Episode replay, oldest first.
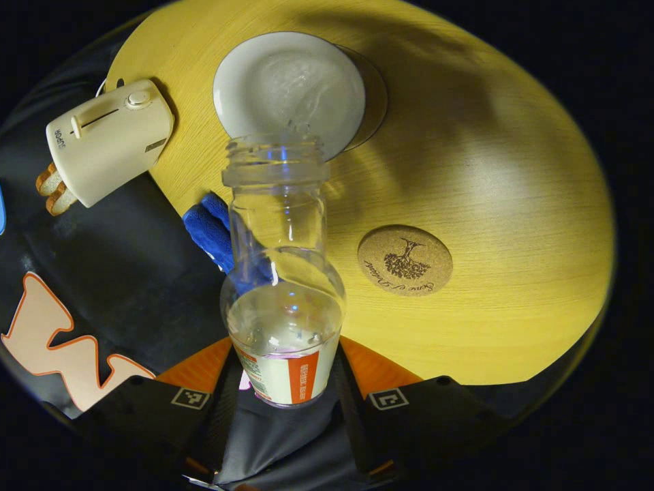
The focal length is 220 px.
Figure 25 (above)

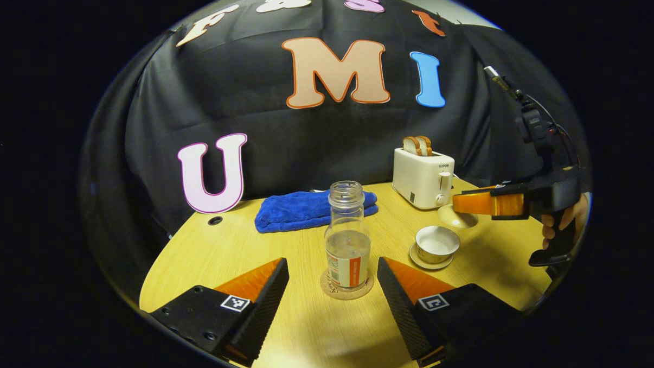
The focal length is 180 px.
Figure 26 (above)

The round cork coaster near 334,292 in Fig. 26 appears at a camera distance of 20.9 cm.
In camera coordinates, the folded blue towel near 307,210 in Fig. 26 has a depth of 42.4 cm.
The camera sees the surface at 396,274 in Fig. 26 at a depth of 10.4 cm.
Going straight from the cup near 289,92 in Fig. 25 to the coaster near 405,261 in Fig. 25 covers 17.4 cm.
